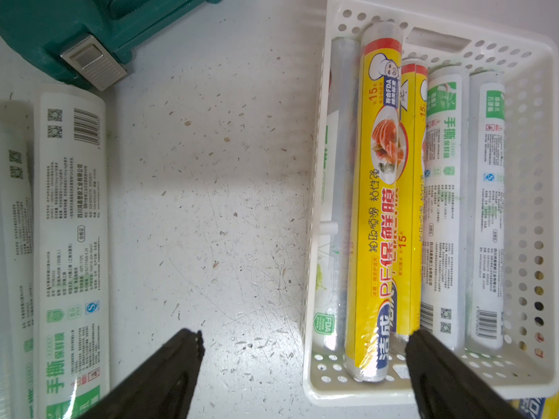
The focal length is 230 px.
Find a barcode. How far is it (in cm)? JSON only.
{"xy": [87, 121], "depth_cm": 21.0}
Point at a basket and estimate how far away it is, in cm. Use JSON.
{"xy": [446, 38], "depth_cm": 24.8}
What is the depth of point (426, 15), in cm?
22.7
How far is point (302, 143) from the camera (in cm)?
28.3
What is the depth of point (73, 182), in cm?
20.0
